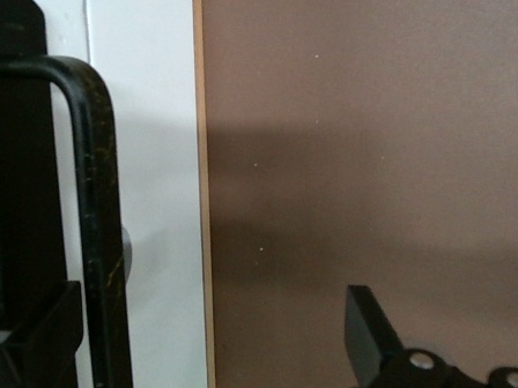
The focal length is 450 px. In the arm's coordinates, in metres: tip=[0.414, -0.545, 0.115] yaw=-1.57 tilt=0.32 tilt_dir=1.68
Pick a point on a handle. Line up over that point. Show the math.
Handle: at (79, 81)
Going straight down, the gripper lands at: (289, 215)
Offset right in the picture ≈ -0.022 m
Offset up in the picture ≈ 0.084 m
Picture right, in the arm's axes = (cos(yaw), sin(yaw)) = (cos(-1.57), sin(-1.57)) = (0.001, -1.000)
Picture up, in the arm's axes = (-sin(yaw), cos(yaw)) = (1.000, 0.001)
Move = offset right × picture right + offset up × picture up = -0.022 × (0.001, -1.000) + 0.084 × (1.000, 0.001) = (0.084, 0.022) m
New position = tip + move = (0.414, -0.545) + (0.084, 0.022) = (0.498, -0.523) m
Length of the move = √(0.084² + 0.022²) = 0.087 m
Lined up already (within 0.02 m)? 0.087 ≥ 0.02, so no
